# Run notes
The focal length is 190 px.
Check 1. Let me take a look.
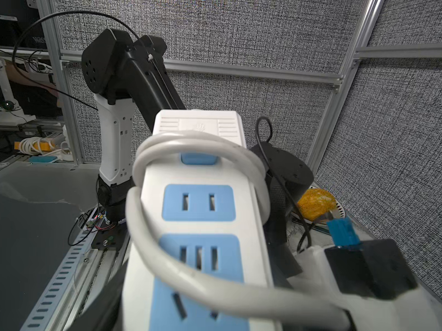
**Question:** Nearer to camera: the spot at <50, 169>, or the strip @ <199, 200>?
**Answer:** Looking at the spot at <50, 169> and the strip @ <199, 200>, what sits nearer the lens is the strip @ <199, 200>.

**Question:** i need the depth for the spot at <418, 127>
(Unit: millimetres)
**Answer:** The spot at <418, 127> has a depth from the camera of 563 millimeters.

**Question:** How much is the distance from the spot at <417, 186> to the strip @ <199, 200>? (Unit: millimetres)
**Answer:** A string stretched from the spot at <417, 186> to the strip @ <199, 200> would measure 703 millimeters.

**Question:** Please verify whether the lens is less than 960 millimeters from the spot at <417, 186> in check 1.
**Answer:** Yep.

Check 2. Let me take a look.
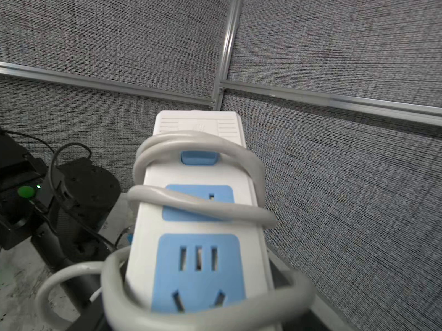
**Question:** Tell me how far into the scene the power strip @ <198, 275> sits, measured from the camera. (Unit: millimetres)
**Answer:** The camera is separated from the power strip @ <198, 275> by 69 millimeters.

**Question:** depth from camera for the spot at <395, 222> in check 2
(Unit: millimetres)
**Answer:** The spot at <395, 222> in check 2 sits 450 millimeters from the camera.

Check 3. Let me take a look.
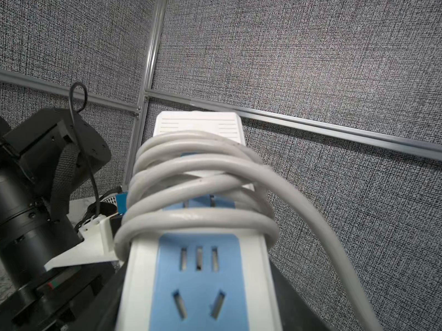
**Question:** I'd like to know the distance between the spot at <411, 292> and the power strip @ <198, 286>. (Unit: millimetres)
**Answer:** The actual distance between the spot at <411, 292> and the power strip @ <198, 286> is close to 631 millimeters.

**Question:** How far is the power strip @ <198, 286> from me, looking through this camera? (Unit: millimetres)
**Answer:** The scene depth at the power strip @ <198, 286> is 62 millimeters.

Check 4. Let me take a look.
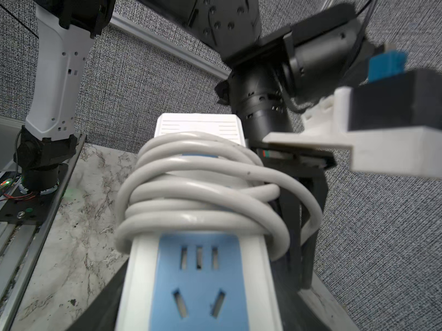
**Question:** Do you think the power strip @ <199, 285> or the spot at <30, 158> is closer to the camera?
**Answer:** Of the power strip @ <199, 285> and the spot at <30, 158>, the shallower in depth is the power strip @ <199, 285>.

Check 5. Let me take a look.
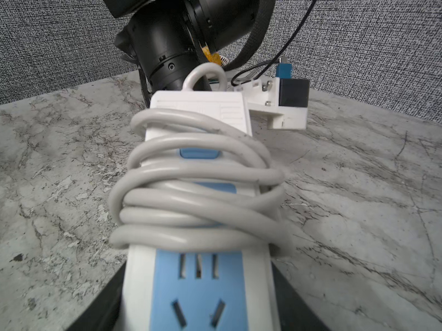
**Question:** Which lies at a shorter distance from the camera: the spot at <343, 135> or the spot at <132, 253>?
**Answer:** Between the spot at <132, 253> and the spot at <343, 135>, the nearer to the camera turns out to be the spot at <132, 253>.

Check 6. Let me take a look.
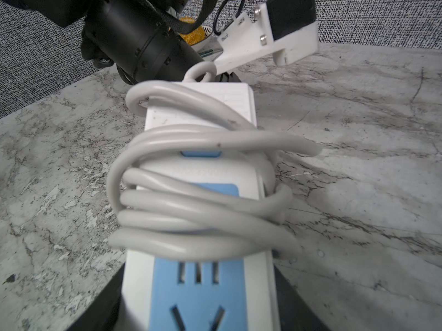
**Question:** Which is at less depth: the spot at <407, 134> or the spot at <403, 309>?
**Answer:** The spot at <407, 134> and the spot at <403, 309> differ in depth, and the closer of them is the spot at <403, 309>.

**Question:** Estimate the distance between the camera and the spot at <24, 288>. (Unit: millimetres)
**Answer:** The distance from the camera to the spot at <24, 288> is 162 millimeters.

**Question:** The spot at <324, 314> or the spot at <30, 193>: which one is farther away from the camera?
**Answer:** Between the spot at <324, 314> and the spot at <30, 193>, the object deeper in the scene is the spot at <30, 193>.

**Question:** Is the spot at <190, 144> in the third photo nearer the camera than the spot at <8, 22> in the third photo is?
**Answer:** Yep.

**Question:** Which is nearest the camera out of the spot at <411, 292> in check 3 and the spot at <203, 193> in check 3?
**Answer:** Of the spot at <411, 292> in check 3 and the spot at <203, 193> in check 3, the lower depth value goes to the spot at <203, 193> in check 3.

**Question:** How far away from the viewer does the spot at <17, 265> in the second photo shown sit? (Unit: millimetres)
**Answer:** The spot at <17, 265> in the second photo shown lies at roughly 388 millimeters from the camera.

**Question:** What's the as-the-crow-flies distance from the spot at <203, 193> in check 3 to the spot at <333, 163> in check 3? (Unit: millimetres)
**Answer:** The real-world distance between the spot at <203, 193> in check 3 and the spot at <333, 163> in check 3 is approximately 560 millimeters.

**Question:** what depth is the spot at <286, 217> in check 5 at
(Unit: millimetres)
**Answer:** The camera is separated from the spot at <286, 217> in check 5 by 236 millimeters.

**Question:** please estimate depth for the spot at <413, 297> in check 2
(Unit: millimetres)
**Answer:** Measured from the camera, the spot at <413, 297> in check 2 is 436 millimeters away.

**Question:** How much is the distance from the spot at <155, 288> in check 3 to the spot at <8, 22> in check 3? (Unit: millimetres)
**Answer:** The direct distance between the spot at <155, 288> in check 3 and the spot at <8, 22> in check 3 works out to 820 millimeters.

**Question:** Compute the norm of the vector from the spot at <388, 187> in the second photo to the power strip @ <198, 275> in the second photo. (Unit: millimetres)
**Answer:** The distance separating the spot at <388, 187> in the second photo and the power strip @ <198, 275> in the second photo is roughly 540 millimeters.

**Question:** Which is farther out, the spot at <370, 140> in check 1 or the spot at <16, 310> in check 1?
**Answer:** Of the spot at <370, 140> in check 1 and the spot at <16, 310> in check 1, the more distant from the viewpoint is the spot at <370, 140> in check 1.

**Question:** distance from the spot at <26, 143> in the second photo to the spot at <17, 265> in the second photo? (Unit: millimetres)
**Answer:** The estimated distance from the spot at <17, 265> in the second photo to the spot at <26, 143> in the second photo is 367 millimeters.

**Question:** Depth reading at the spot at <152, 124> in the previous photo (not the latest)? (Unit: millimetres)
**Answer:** The spot at <152, 124> in the previous photo (not the latest) is at a depth of 85 millimeters.

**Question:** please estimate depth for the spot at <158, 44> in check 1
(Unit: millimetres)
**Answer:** The scene depth at the spot at <158, 44> in check 1 is 273 millimeters.

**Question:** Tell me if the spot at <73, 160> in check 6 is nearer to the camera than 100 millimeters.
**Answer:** Nope.

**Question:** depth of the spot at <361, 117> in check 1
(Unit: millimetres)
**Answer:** Measured from the camera, the spot at <361, 117> in check 1 is 726 millimeters away.

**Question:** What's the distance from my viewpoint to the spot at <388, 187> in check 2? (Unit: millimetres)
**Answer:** The z-distance from the camera to the spot at <388, 187> in check 2 is 459 millimeters.

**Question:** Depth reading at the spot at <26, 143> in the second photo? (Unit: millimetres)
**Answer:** The image puts the spot at <26, 143> in the second photo at a depth of 539 millimeters.

